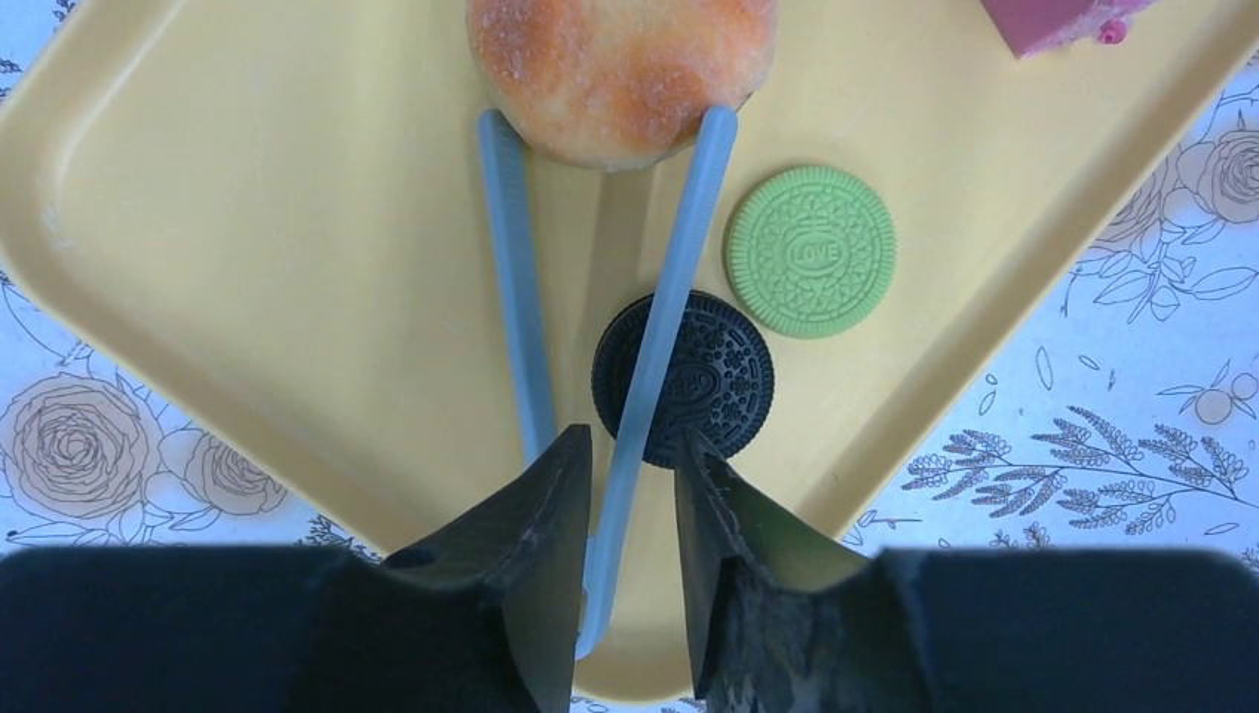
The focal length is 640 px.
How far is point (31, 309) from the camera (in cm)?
16.2
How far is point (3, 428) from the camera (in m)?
0.165
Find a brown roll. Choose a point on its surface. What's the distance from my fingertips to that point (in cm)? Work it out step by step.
Where the fingertips would meet: pixel (632, 443), depth: about 14.9 cm
Brown roll: pixel (609, 70), depth: about 13.0 cm
Ahead = object depth - fingertip depth = 13.0 - 14.9 = -1.9 cm
Right of the fingertips: about -0.5 cm
Down from the fingertips: about -7.8 cm
Distance = sqrt(ahead^2 + right^2 + down^2) = sqrt((-1.9)^2 + (-0.5)^2 + (-7.8)^2) = 8.0 cm
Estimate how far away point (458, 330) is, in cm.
16.8
